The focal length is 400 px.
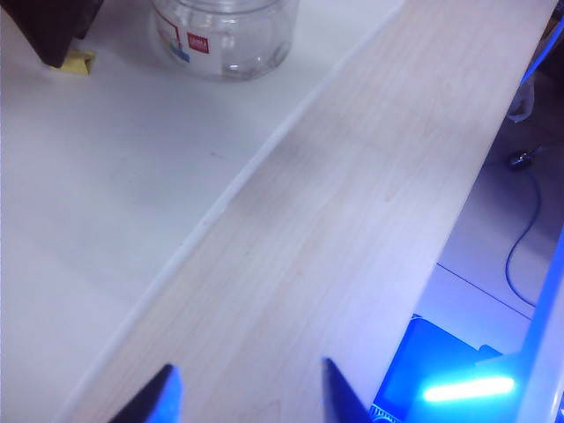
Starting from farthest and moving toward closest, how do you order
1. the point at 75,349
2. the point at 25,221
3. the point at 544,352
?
the point at 544,352, the point at 25,221, the point at 75,349

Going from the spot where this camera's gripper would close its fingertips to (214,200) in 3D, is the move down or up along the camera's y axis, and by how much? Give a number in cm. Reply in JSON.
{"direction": "up", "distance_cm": 4.6}

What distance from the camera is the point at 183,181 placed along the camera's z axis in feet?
0.838

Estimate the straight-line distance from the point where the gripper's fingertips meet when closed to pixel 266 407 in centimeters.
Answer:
19.8

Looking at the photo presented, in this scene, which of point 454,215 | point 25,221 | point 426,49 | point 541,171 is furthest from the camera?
point 541,171

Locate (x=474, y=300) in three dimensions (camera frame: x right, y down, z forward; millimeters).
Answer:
(524, 248, 1139)

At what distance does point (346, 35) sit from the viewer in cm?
31.3

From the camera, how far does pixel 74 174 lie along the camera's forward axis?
249 millimetres

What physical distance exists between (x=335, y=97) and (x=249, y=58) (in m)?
0.109

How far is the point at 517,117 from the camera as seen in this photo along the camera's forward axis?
4.367 ft

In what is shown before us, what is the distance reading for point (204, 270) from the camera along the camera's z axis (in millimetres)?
297

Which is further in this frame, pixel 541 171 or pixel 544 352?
pixel 541 171

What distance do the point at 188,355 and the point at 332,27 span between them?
0.266m

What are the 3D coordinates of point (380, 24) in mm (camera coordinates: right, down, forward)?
(73, -151, 322)

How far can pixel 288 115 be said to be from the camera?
11.09 inches

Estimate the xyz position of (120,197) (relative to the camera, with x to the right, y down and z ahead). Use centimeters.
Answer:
(-10.4, -0.9, 24.7)

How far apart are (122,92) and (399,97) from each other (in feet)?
0.783

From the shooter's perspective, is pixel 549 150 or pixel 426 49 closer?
pixel 426 49

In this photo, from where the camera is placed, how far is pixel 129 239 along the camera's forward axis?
0.785 ft

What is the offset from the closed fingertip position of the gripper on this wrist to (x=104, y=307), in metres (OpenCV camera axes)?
(-0.094, 0.015, 0.130)

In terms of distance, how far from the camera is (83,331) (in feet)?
0.718

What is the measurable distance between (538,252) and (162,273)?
1280 mm

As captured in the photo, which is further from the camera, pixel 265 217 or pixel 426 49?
pixel 426 49

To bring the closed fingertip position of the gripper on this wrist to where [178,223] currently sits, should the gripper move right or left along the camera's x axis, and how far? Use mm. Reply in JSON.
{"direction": "left", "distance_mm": 59}

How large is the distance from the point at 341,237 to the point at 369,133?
0.102 meters

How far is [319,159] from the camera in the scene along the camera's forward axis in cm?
34.0

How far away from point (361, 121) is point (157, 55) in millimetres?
177
